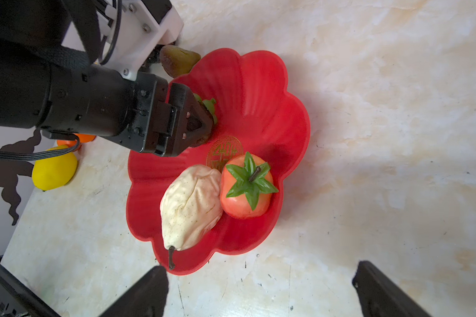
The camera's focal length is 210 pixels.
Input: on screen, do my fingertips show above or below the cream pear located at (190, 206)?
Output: below
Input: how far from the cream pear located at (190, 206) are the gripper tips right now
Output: 13.4 centimetres
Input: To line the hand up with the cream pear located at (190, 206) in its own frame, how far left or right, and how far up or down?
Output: left by 7.2 centimetres, down by 4.6 centimetres
